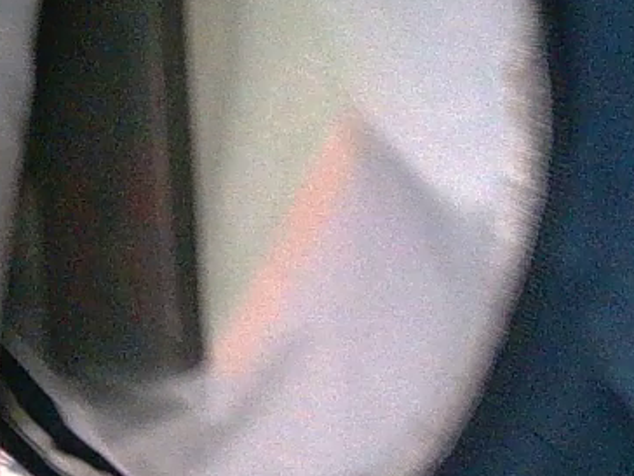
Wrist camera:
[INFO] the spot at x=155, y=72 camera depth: 23.7 cm
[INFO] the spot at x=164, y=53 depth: 23.9 cm
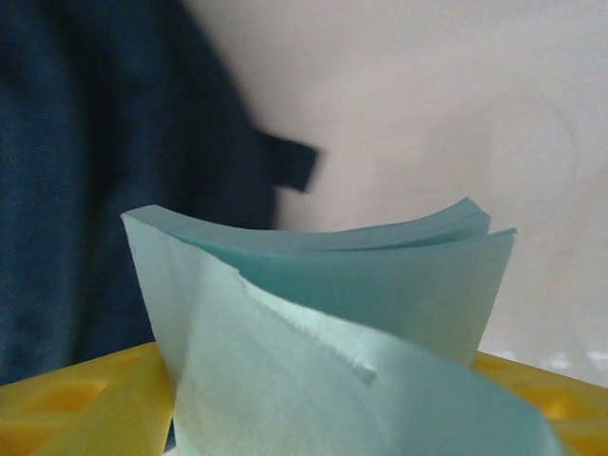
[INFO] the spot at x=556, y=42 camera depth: 14.7 cm
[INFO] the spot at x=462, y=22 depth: 15.8 cm
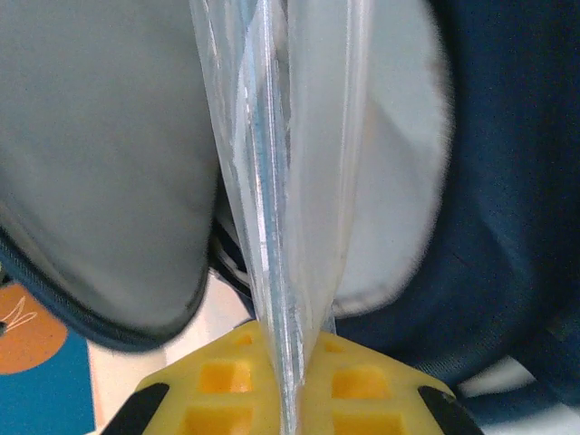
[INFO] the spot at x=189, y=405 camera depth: 5.8 cm
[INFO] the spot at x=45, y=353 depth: 66.0 cm
